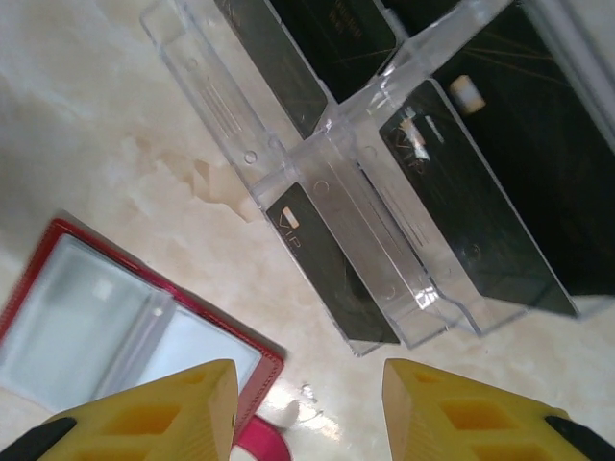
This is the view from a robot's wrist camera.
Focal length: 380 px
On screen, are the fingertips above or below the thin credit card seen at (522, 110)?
Below
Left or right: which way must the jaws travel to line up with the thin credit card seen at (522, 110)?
Right
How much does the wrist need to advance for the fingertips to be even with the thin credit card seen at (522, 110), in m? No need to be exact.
0.05 m
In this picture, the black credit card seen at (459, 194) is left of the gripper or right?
Right
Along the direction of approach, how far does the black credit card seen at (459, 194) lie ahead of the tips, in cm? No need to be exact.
6 cm
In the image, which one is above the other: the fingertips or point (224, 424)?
The fingertips
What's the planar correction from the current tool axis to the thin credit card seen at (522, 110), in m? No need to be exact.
0.06 m right, 0.06 m up
